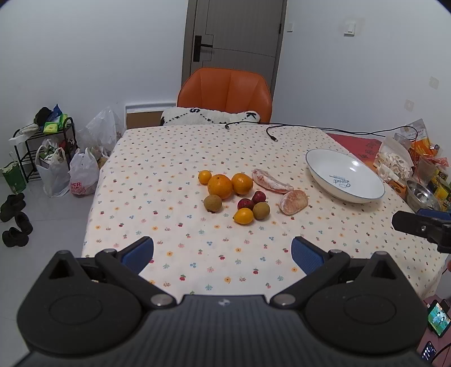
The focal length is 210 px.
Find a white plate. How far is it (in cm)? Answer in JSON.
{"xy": [342, 175], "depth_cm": 45.9}
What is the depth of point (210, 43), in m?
1.430
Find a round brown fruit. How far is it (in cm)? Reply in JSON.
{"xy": [260, 211], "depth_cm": 31.0}
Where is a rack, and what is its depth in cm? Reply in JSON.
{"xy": [68, 152], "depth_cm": 137.1}
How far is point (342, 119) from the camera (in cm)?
113.1
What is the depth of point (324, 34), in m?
1.067
